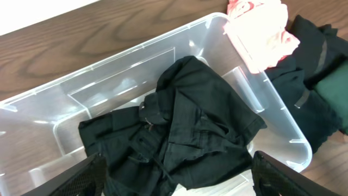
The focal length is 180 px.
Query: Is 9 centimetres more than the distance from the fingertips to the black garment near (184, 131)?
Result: no
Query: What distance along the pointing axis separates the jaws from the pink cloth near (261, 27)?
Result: about 35.3 centimetres
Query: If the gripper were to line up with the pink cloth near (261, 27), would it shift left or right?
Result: right
